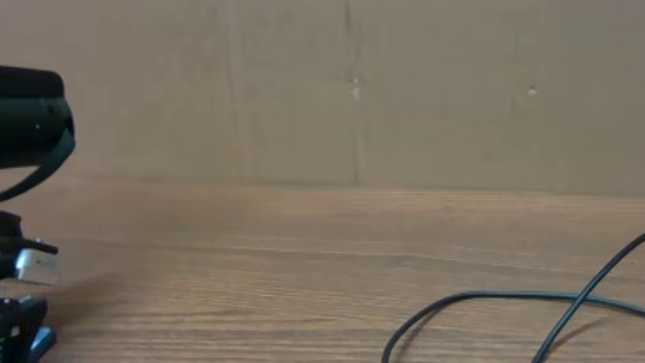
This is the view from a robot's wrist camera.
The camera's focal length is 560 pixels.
Input: The spot at pixel column 553, row 293 and the spot at pixel column 315, row 91: which is further from the camera?
Output: My answer is the spot at pixel column 315, row 91.
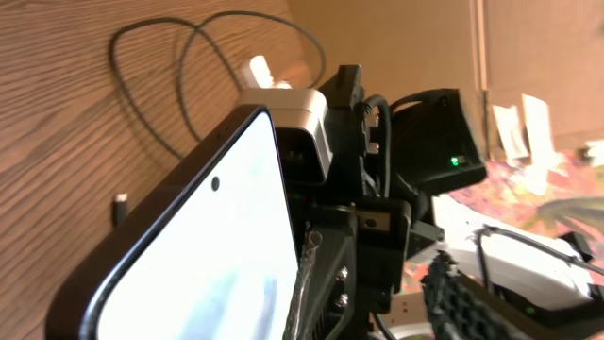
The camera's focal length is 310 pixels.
Input: The spot at pixel column 310, row 289 and the spot at pixel column 547, row 125: which is further from the camera?
Output: My answer is the spot at pixel column 547, row 125.
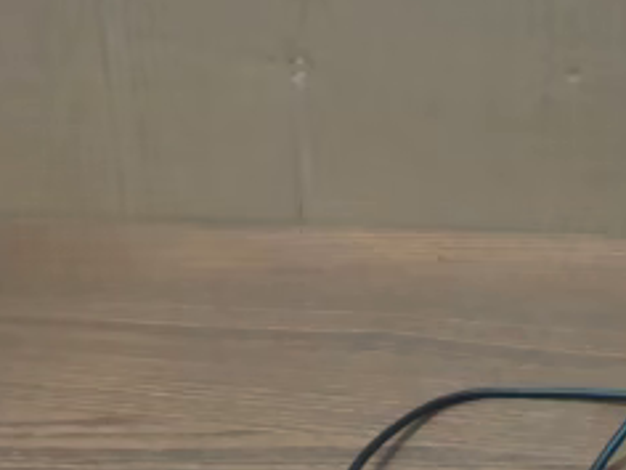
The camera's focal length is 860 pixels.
Input: The spot at pixel column 370, row 269 and the spot at pixel column 242, row 442: which is further from the camera?
Output: My answer is the spot at pixel column 370, row 269.
